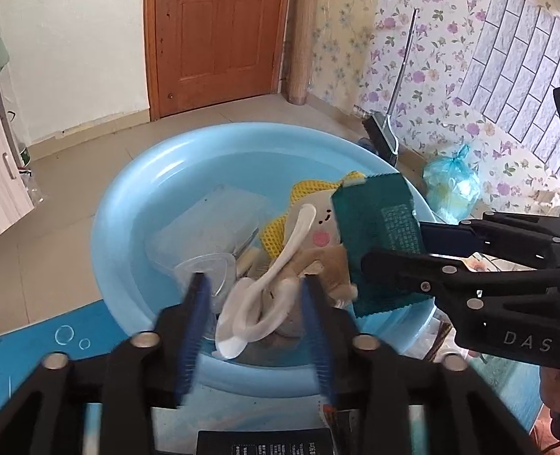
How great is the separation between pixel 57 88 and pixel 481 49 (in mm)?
1893

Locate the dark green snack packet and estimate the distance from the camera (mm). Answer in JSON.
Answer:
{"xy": [383, 238], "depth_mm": 168}

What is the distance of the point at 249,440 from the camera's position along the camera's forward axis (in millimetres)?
160

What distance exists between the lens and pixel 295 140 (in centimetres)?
29.9

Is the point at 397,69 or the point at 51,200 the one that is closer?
the point at 51,200

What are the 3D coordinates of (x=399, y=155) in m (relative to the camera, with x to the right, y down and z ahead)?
(0.628, -0.364, 1.487)

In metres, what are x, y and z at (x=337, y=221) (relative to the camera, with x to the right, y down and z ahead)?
(0.033, -0.003, 0.175)

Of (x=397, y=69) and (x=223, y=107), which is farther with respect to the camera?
(x=223, y=107)

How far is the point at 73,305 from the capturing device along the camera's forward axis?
743mm

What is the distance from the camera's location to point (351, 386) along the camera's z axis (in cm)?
7.0

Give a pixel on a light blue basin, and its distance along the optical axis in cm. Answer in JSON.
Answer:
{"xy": [152, 188], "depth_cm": 23.6}

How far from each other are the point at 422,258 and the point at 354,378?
0.080 m

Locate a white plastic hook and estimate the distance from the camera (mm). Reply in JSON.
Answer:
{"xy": [283, 302], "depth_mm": 158}

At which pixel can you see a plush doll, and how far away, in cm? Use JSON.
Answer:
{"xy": [320, 225], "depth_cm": 18.8}

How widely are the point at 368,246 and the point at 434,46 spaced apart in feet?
4.613

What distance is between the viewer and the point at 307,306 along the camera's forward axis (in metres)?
0.109

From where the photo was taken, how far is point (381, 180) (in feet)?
0.584

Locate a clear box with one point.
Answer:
(202, 233)

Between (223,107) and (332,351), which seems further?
(223,107)

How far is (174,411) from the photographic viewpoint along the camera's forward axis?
0.184 m

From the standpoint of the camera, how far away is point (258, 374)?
0.421 ft

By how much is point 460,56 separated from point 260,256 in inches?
53.52
